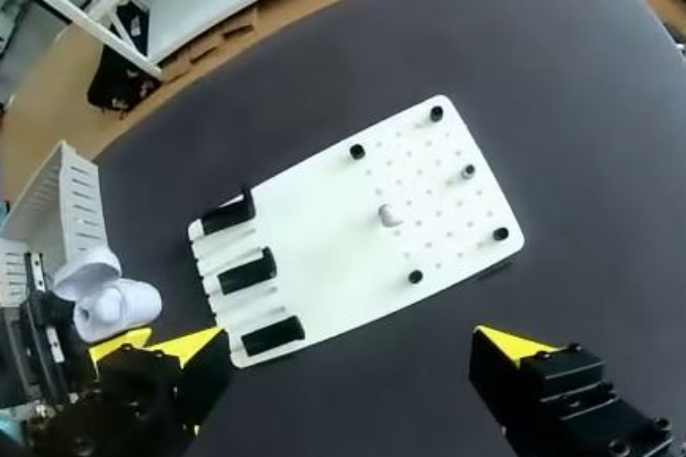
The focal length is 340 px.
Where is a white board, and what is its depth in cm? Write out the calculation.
Location: (343, 263)
Edges: (311, 156), (386, 315)
Apparent size = sqrt((386 - 311)^2 + (315 - 156)^2) = 176 px
Real size ≈ 16.1 cm
Distance = focal length * real size / apparent size = 340 * 16.1 / 176 = 31.1 cm
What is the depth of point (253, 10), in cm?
124.8
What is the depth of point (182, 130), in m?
0.358
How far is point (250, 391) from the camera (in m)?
0.294
